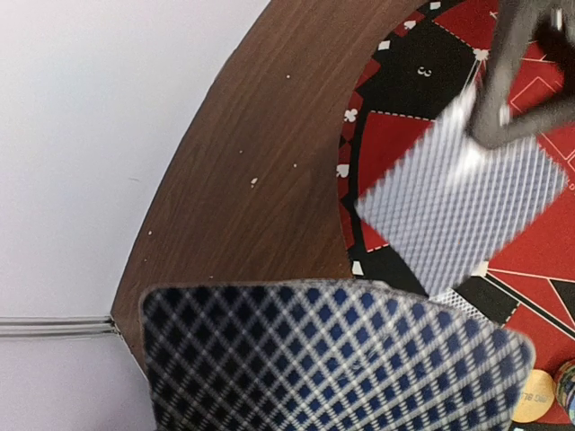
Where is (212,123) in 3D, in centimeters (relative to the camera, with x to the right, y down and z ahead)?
(-11.8, -14.2, 39.9)

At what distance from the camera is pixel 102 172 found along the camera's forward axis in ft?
1.240

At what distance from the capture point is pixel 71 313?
441 millimetres

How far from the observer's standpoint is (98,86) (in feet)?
1.010

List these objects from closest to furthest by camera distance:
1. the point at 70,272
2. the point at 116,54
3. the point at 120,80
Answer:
the point at 116,54 → the point at 120,80 → the point at 70,272

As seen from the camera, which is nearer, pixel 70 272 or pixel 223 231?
pixel 223 231

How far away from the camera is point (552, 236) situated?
0.183 metres

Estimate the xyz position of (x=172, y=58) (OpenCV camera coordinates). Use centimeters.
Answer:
(-17.5, -23.5, 36.1)

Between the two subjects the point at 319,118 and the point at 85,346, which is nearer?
the point at 319,118

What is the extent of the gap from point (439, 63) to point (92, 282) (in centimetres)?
60.7

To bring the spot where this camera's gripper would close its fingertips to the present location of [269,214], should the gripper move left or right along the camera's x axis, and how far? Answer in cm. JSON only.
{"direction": "left", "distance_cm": 3.0}

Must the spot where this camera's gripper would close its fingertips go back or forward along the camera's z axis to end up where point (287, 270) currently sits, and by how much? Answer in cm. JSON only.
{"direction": "forward", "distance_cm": 21.1}

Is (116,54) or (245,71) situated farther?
(245,71)

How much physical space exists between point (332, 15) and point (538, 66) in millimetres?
253

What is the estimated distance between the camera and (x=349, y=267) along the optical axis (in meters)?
0.272

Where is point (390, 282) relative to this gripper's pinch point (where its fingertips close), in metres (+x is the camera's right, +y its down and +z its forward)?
(0.080, -0.002, 0.156)

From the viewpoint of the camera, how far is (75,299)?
0.437 m

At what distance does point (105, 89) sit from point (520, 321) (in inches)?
20.38

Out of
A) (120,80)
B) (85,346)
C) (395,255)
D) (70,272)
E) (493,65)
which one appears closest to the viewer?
(493,65)

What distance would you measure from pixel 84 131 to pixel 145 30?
15.9 centimetres

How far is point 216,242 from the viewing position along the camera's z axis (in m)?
0.360

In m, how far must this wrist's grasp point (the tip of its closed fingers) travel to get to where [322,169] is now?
0.234

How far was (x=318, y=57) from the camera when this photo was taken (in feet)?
1.064

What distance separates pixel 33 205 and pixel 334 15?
1.581 feet

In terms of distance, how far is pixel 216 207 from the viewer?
1.208 feet

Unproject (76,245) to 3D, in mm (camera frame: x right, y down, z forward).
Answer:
(-353, 34, 398)

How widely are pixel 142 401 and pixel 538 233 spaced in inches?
23.28
